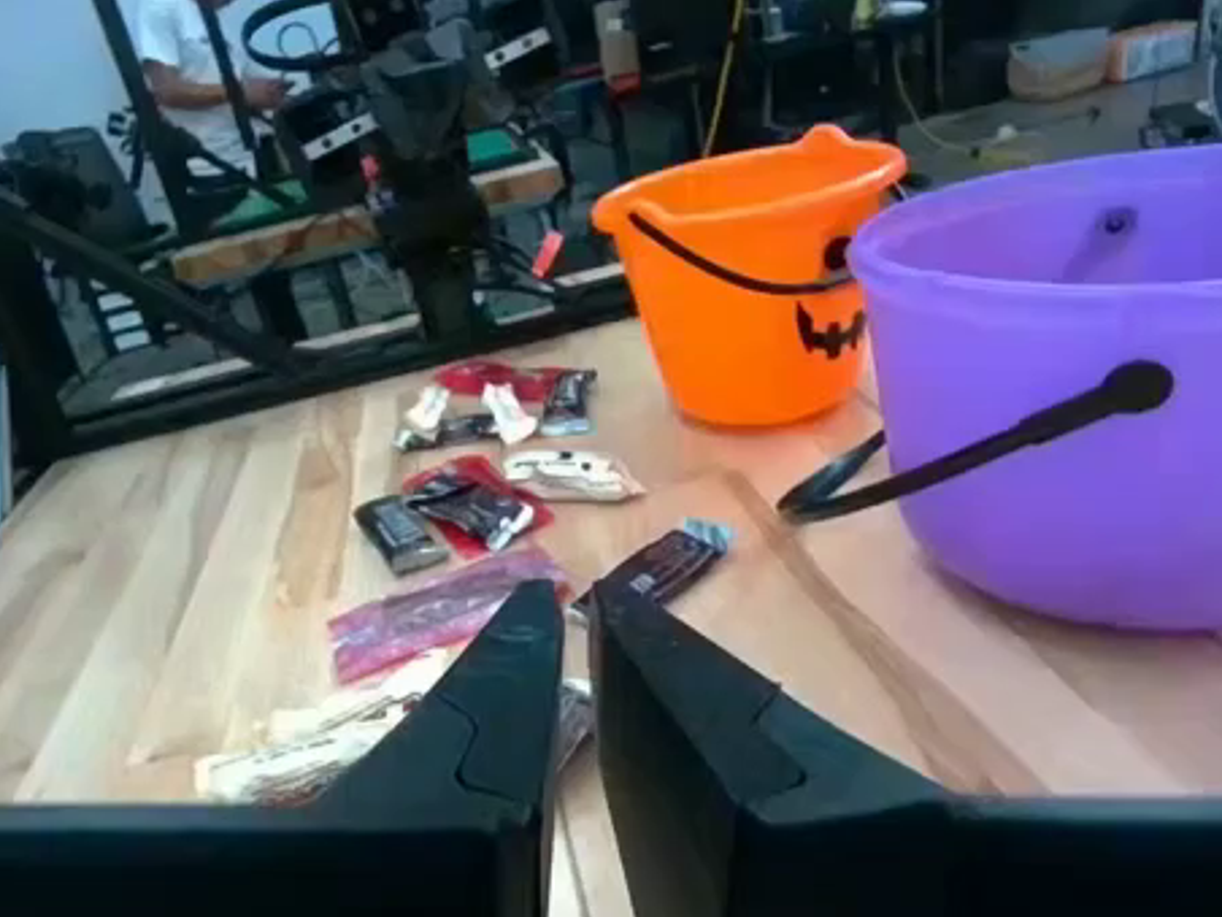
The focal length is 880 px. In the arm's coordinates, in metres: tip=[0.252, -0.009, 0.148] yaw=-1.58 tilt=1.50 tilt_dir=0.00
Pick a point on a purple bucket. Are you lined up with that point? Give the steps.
Purple bucket: at (1180, 258)
Going straight down, the gripper lands: below the picture
Offset right in the picture ≈ 0.254 m
Offset up in the picture ≈ 0.263 m
Picture right, in the arm's axes = (cos(yaw), sin(yaw)) = (cos(-1.58), sin(-1.58)) = (-0.009, -1.000)
Picture up, in the arm's axes = (-sin(yaw), cos(yaw)) = (1.000, -0.009)
Move = offset right × picture right + offset up × picture up = 0.254 × (-0.009, -1.000) + 0.263 × (1.000, -0.009) = (0.261, -0.256) m
Goal = tip + move = (0.252, -0.009) + (0.261, -0.256) = (0.513, -0.265) m
Distance to move = √(0.261² + (-0.256)²) = 0.366 m
Lined up (within 0.02 m)? 0.366 ≥ 0.02, so no
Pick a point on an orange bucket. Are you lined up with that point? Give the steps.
Orange bucket: at (731, 223)
Going straight down, the gripper lands: below the picture
Offset right in the picture ≈ 0.096 m
Offset up in the picture ≈ 0.349 m
Picture right, in the arm's axes = (cos(yaw), sin(yaw)) = (cos(-1.58), sin(-1.58)) = (-0.009, -1.000)
Picture up, in the arm's axes = (-sin(yaw), cos(yaw)) = (1.000, -0.009)
Move = offset right × picture right + offset up × picture up = 0.096 × (-0.009, -1.000) + 0.349 × (1.000, -0.009) = (0.348, -0.099) m
Goal = tip + move = (0.252, -0.009) + (0.348, -0.099) = (0.600, -0.108) m
Distance to move = √(0.348² + (-0.099)²) = 0.362 m
Lined up (within 0.02 m)? 0.362 ≥ 0.02, so no
